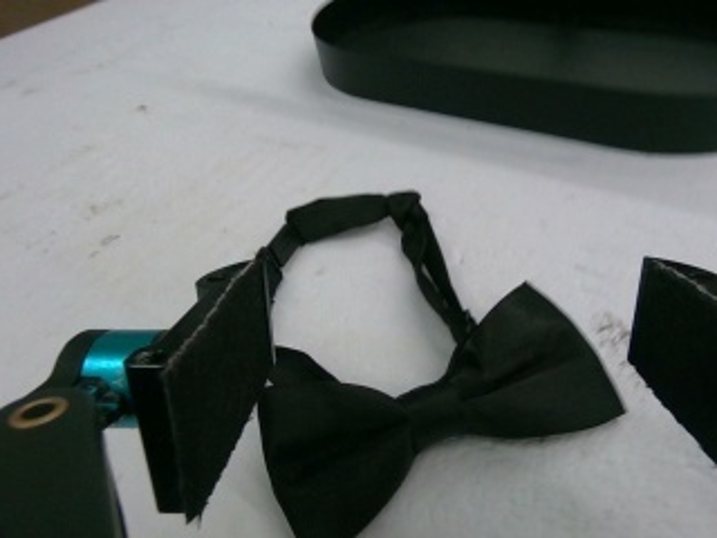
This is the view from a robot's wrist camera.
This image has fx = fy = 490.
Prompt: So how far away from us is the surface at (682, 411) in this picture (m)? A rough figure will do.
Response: 0.08

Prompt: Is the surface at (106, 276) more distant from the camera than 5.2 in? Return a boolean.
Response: true

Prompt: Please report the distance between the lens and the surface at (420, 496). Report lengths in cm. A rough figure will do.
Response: 13

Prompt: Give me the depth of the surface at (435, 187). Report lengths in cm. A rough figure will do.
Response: 23

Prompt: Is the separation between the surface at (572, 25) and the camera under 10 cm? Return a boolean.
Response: false

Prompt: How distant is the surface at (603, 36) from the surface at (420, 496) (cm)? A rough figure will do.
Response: 31

